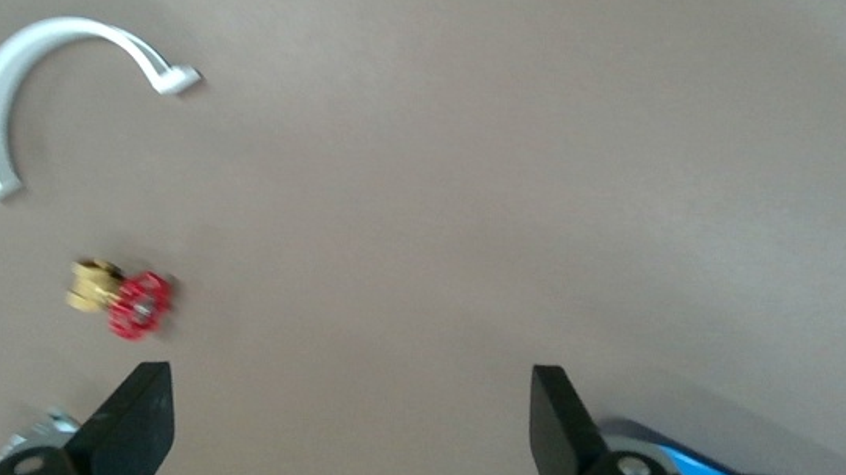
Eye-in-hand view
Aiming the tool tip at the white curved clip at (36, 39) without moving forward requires 261 millimeters to the left and 134 millimeters up.
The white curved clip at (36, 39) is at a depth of 464 millimeters.
